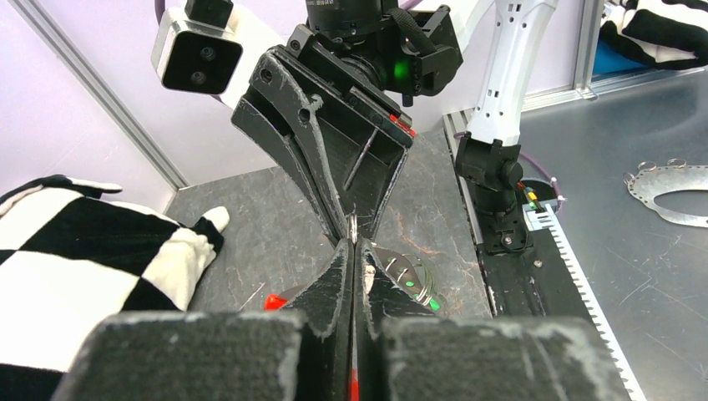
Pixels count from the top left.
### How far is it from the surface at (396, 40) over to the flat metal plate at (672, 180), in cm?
52.7

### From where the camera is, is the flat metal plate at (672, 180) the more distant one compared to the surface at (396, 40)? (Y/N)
Y

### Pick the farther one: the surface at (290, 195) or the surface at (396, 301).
surface at (290, 195)

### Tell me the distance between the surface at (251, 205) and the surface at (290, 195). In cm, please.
9.5

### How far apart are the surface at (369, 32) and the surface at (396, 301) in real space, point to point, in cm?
23.1

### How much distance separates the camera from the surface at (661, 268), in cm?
46.7

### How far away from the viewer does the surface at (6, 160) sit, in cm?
60.8

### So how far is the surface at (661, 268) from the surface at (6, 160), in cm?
101.7

